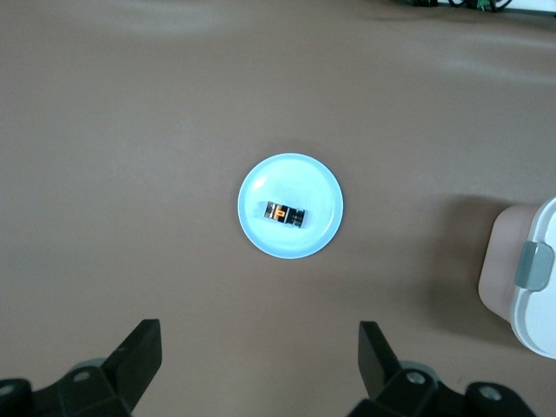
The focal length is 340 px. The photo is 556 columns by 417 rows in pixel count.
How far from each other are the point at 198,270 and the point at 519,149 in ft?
2.05

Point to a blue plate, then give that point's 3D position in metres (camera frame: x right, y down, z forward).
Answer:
(313, 184), at (0.058, -0.050, 0.606)

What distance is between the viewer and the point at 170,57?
0.61 m

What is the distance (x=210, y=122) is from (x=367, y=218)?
33.3 centimetres

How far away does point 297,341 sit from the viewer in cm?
62.3

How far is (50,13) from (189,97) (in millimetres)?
296

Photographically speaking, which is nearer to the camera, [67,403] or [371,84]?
[67,403]

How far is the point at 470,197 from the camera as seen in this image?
0.61 meters

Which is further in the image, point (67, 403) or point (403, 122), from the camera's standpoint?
point (403, 122)

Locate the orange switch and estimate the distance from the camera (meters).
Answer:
(286, 213), 0.576 meters

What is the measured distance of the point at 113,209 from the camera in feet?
2.03

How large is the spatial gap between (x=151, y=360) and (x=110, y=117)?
587 mm

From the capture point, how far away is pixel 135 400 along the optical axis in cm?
12.7

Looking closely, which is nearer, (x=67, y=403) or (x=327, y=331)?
(x=67, y=403)

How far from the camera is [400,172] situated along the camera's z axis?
0.61m

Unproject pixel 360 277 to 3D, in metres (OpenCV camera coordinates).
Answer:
(0.147, 0.120, 0.616)

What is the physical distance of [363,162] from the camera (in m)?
0.61

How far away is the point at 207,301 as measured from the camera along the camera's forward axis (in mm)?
623

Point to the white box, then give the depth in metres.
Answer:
[539,296], 0.456 metres

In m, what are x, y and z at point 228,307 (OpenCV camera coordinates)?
(-0.098, 0.177, 0.623)
